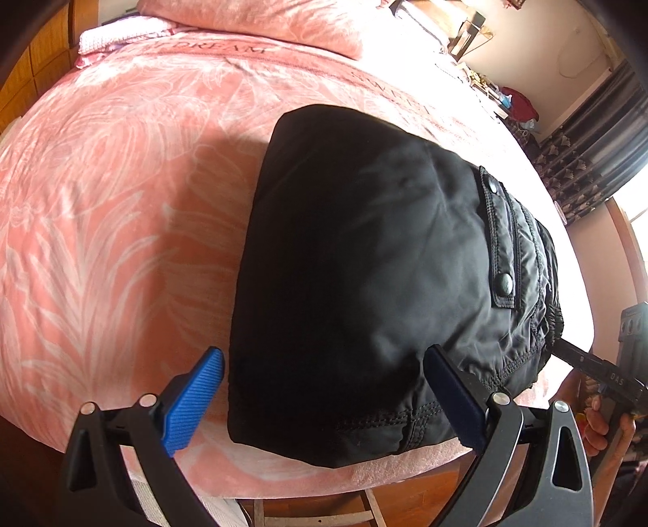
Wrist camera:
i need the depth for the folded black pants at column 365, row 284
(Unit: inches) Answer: 4.4 inches
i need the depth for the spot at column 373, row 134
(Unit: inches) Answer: 5.9 inches
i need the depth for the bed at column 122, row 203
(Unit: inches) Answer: 6.1 inches
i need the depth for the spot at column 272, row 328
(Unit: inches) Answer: 4.6 inches
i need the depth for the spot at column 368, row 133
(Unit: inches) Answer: 6.0 inches
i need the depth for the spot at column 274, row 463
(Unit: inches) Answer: 4.7 inches
